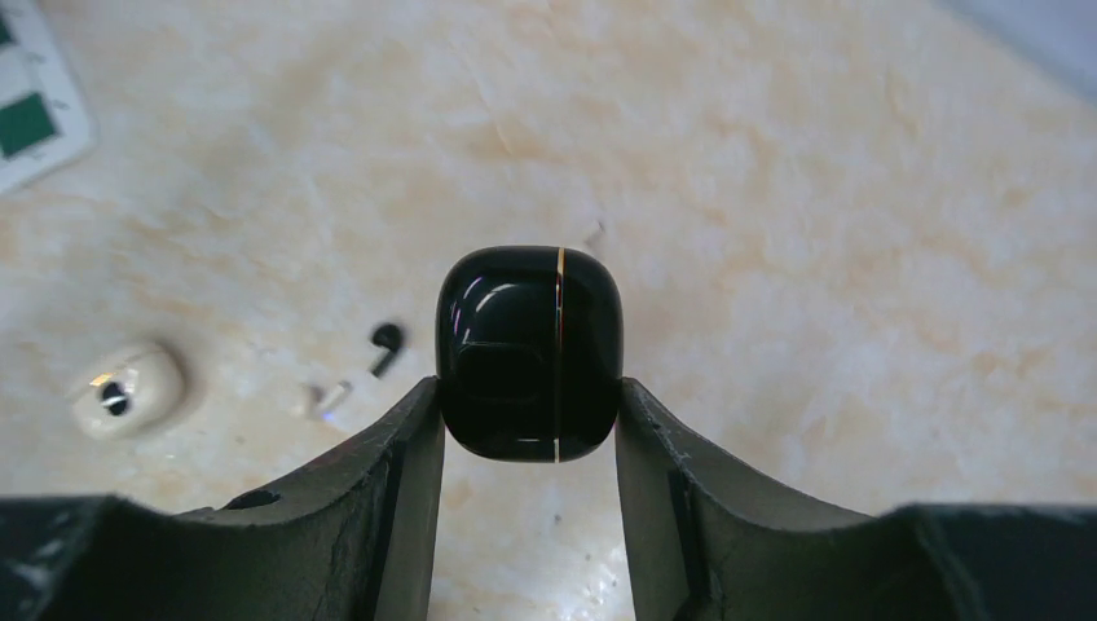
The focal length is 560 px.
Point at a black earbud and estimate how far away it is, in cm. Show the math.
Location: (386, 337)
Endpoints: (387, 322), (387, 368)
Apparent span = 368 − 322 = 46 px
Real span ≈ 2.6 cm
Depth = focal length × real span / apparent span = 560 × 2.6 / 46 = 31.7 cm
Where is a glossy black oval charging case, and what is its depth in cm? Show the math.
Location: (527, 337)
Endpoints: (529, 247), (529, 461)
Apparent span = 461 − 247 = 214 px
Real span ≈ 5.0 cm
Depth = focal length × real span / apparent span = 560 × 5.0 / 214 = 13.1 cm
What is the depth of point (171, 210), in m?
0.338
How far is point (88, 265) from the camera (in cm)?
33.1
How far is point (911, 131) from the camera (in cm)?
34.8
